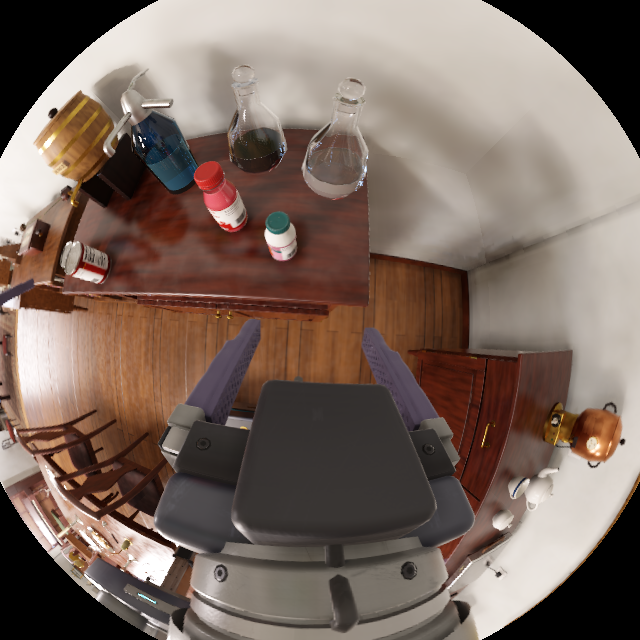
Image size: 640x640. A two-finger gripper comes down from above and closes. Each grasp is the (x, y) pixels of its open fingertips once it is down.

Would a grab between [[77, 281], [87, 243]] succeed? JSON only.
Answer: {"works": true}

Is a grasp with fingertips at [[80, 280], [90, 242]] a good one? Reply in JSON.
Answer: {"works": true}

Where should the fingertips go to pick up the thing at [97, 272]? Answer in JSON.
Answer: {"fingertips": [[76, 280], [89, 242]]}

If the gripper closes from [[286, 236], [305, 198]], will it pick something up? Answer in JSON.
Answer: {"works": false, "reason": "finger_hits_object"}

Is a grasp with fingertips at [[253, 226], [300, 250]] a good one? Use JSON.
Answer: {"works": true}

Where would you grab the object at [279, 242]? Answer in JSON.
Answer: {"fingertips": [[262, 225], [298, 240]]}

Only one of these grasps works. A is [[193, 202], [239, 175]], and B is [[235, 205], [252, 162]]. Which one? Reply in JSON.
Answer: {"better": "A", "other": "misses"}

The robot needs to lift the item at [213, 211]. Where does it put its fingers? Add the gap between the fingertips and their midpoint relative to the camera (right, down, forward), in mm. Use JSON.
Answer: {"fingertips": [[196, 197], [233, 175]], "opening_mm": 62, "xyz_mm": [-152, -193, 245]}

